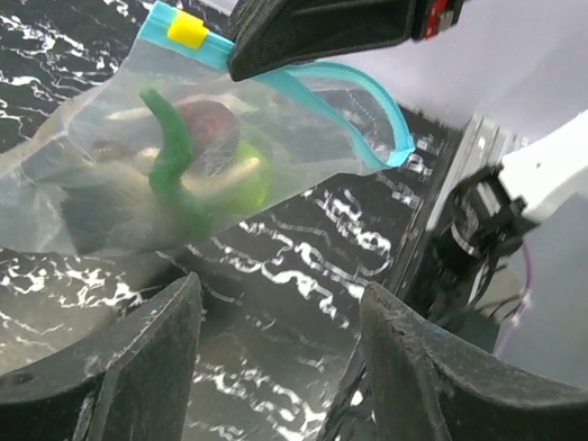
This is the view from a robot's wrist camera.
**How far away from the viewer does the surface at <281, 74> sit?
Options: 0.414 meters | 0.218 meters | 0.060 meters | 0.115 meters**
0.218 meters

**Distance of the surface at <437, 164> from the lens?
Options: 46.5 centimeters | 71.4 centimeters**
71.4 centimeters

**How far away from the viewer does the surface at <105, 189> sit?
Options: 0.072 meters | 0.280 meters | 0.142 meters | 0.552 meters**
0.280 meters

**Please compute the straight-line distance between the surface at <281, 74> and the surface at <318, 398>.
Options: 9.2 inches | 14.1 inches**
14.1 inches

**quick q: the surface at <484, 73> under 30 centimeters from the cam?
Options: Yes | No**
No

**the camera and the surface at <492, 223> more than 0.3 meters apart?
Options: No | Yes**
Yes

